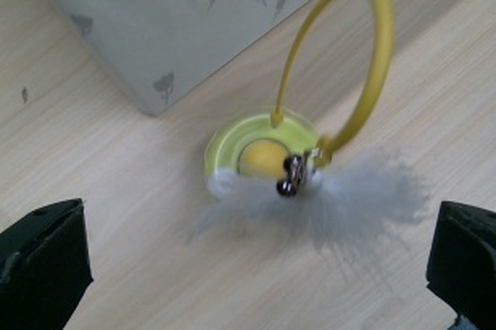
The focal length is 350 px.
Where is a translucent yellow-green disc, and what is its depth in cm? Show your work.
Pixel: (250, 129)
Opposite edges: (204, 154), (309, 124)
Size in pixels = sqrt((309 - 204)**2 + (154 - 124)**2) = 109 px
Actual size ~ 8.6 cm
Depth = focal length * actual size / size in pixels = 350 * 8.6 / 109 = 27.6 cm
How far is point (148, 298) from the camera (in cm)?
28.4
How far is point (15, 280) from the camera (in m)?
0.063
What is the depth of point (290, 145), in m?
0.255
